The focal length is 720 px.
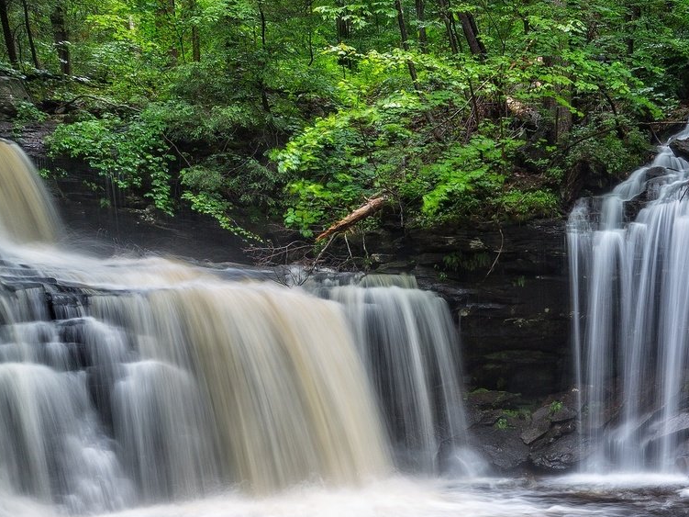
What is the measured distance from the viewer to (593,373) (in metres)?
9.69

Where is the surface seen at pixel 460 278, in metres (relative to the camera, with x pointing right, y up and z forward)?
(1.58, -0.28, 10.11)

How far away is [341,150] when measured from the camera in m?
11.7

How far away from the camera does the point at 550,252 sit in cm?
987

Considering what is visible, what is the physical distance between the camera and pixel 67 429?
22.6 ft

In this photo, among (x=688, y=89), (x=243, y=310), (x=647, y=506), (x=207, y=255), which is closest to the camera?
(x=647, y=506)

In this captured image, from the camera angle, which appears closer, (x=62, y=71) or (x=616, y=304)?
(x=616, y=304)

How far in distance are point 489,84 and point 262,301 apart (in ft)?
14.2

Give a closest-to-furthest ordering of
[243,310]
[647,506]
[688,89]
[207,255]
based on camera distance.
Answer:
1. [647,506]
2. [243,310]
3. [207,255]
4. [688,89]

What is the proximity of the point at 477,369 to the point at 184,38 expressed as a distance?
1060 cm

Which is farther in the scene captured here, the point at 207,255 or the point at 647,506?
the point at 207,255

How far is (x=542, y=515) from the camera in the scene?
7019 millimetres

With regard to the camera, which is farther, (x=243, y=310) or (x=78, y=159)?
(x=78, y=159)

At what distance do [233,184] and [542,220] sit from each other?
16.0 feet

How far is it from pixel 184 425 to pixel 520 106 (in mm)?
7272

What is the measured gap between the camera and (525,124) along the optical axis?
1191 centimetres

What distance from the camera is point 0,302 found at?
7.17m

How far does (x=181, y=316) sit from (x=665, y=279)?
19.7 feet

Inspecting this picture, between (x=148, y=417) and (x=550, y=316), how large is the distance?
5427 mm

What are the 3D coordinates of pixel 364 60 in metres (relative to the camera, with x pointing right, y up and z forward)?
(0.26, 2.70, 9.81)

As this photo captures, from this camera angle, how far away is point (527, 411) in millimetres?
9716

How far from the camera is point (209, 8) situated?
11.5 meters

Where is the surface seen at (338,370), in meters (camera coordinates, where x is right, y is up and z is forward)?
(-0.08, -1.40, 9.05)
